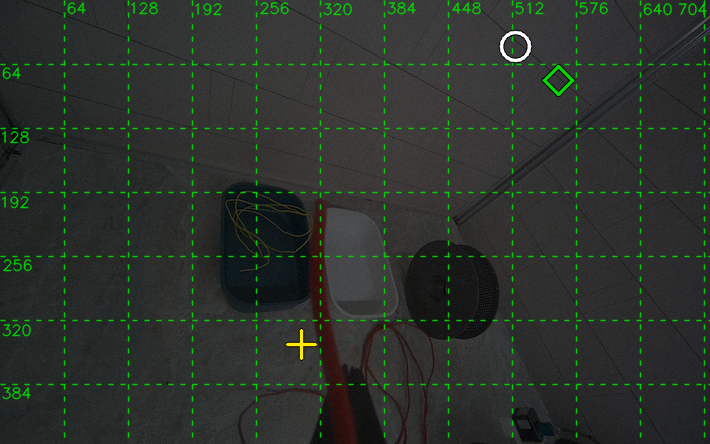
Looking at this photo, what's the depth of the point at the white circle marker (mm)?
Looks like 504 mm.

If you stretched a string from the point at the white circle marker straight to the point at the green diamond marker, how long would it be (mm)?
176 mm

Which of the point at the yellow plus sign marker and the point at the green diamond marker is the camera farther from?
The point at the green diamond marker is deeper.

